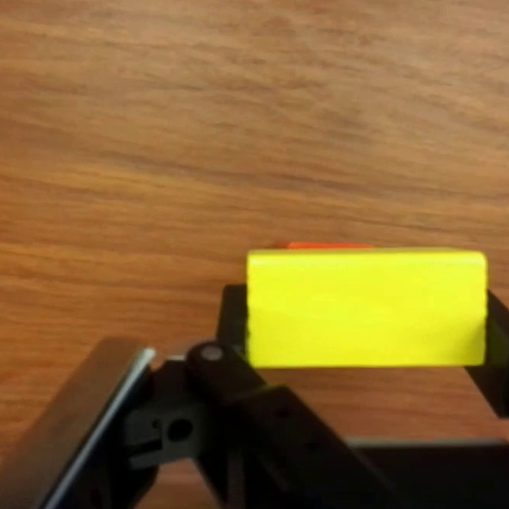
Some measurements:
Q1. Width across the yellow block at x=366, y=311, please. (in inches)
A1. 1.2 inches

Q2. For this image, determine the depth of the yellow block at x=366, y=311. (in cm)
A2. 14.2 centimeters

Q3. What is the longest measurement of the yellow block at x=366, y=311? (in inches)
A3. 2.4 inches

